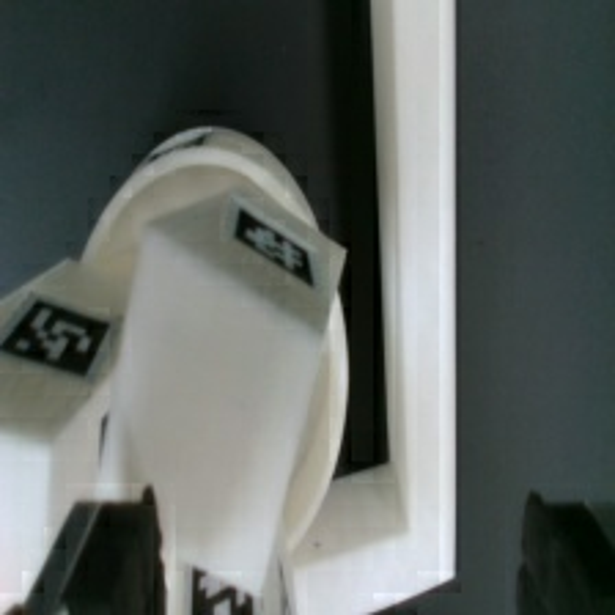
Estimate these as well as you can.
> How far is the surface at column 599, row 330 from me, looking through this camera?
21.4cm from the camera.
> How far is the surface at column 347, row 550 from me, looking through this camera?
18.6cm from the camera.
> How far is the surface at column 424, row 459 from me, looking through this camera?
17.8cm from the camera.
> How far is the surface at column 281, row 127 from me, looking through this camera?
17.3cm from the camera.
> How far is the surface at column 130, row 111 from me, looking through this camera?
16.5cm from the camera.
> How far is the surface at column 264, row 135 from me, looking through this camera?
17.3cm from the camera.
